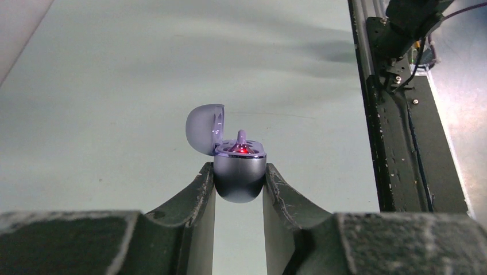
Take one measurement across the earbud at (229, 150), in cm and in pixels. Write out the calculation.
True span: about 5.4 cm
Edges: (203, 105), (256, 196)
Apparent span = sqrt((256 - 203)^2 + (196 - 105)^2) = 105 px
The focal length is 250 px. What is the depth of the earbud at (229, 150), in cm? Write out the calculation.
Distance = focal length * true span / apparent span = 250 * 5.4 / 105 = 12.9 cm
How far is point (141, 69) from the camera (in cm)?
50.1
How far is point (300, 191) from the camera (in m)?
0.402
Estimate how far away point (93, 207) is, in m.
0.383
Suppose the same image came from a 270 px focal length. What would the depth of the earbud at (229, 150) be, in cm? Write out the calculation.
Distance = focal length * true span / apparent span = 270 * 5.4 / 105 = 13.9 cm
